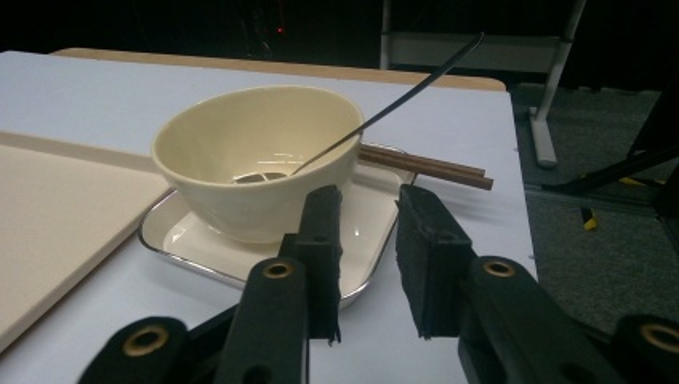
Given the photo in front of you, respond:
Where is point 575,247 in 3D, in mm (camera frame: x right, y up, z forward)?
(739, -173, 1079)

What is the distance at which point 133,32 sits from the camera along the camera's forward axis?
1.34 m

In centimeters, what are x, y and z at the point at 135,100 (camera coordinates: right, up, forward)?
(-24.3, 11.0, 41.4)

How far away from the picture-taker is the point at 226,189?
15.7 cm

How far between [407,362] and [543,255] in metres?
1.08

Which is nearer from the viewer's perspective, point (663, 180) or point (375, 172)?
point (375, 172)

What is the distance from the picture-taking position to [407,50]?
64.77 inches

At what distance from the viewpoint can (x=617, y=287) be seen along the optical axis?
0.96 m

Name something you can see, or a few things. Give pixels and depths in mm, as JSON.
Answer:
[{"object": "bowl", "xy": [257, 160], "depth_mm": 257}, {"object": "chopsticks", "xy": [433, 167], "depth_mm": 236}, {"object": "square plate", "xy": [192, 240], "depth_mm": 225}]

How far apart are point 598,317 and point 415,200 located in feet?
3.54

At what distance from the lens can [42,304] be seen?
0.18 m

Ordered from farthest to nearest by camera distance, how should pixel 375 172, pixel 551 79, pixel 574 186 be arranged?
1. pixel 551 79
2. pixel 574 186
3. pixel 375 172

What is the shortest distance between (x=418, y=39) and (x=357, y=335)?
1.66 meters

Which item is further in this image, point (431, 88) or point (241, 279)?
point (431, 88)

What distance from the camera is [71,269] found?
208 millimetres

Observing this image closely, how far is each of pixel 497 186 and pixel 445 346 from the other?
5.44 inches

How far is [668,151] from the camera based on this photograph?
3.583 feet

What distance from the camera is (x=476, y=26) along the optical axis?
1.62 meters
